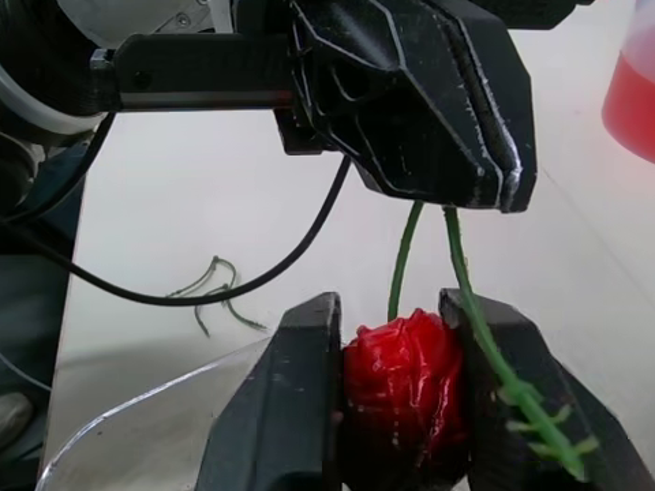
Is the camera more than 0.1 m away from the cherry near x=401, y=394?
no
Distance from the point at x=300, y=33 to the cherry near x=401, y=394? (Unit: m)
0.073 m
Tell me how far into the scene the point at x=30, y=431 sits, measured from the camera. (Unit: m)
1.064 m
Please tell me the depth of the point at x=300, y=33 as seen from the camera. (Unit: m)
0.107 m
